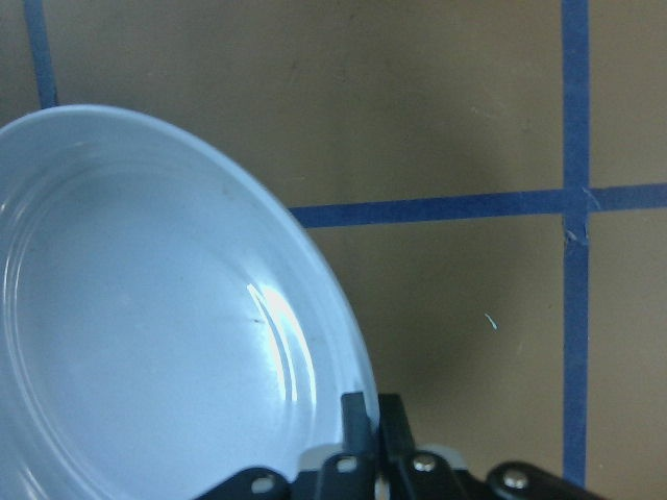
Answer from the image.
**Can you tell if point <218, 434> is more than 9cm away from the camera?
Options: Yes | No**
Yes

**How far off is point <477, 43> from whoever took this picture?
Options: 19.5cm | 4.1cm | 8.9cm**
19.5cm

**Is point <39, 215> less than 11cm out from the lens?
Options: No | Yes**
No

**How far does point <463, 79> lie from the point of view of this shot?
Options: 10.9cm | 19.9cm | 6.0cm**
19.9cm

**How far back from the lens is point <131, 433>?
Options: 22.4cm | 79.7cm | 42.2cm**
22.4cm

